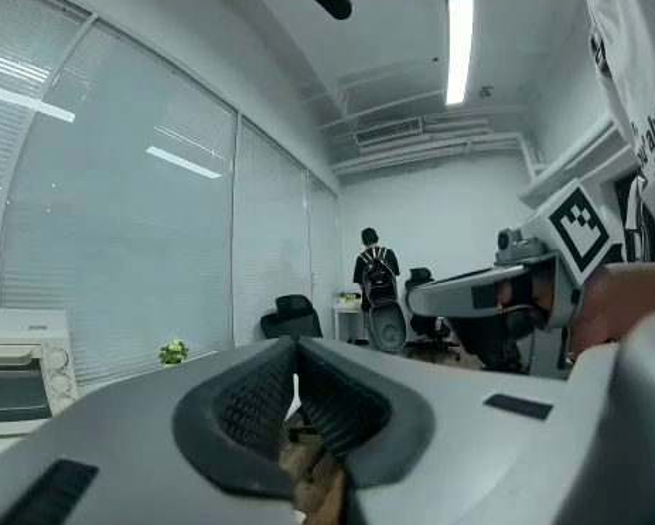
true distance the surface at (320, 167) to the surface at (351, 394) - 2.68 m
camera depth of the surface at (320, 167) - 2.46 m
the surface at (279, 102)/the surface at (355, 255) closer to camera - the surface at (279, 102)
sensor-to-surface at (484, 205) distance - 2.58 m
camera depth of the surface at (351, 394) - 0.07 m
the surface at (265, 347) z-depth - 0.10 m
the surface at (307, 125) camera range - 2.21 m
